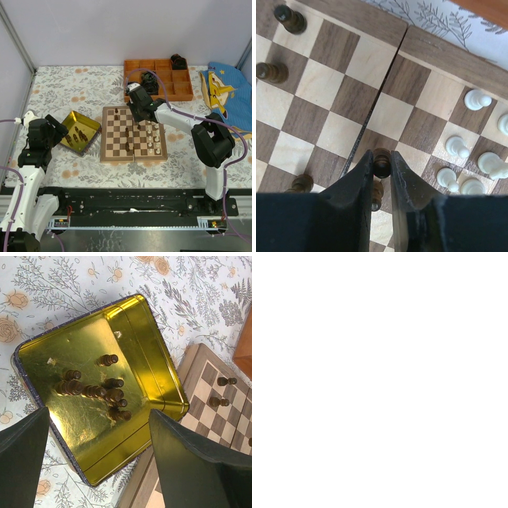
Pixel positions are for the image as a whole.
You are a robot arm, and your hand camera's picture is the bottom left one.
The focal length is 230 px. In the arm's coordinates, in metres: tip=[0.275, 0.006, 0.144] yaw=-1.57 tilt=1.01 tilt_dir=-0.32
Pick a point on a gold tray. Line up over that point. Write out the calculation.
Gold tray: pixel (155, 348)
Going straight down, the gripper lands at: (50, 406)
Gap right in the image ≈ 0.125 m
Gap up in the image ≈ 0.075 m
Image right, in the arm's axes = (cos(yaw), sin(yaw)) = (cos(-1.57), sin(-1.57)) = (0.001, -1.000)
Image up, in the arm's axes = (-sin(yaw), cos(yaw)) = (1.000, 0.001)
Move = gap right · image right + gap up · image up = 0.125 · (0.001, -1.000) + 0.075 · (1.000, 0.001) = (0.075, -0.125) m
Target = tip + move = (0.275, 0.006) + (0.075, -0.125) = (0.350, -0.119) m
Distance to move = √(0.075² + (-0.125)²) = 0.146 m
Lined up already (within 0.02 m)? 0.146 ≥ 0.02, so no
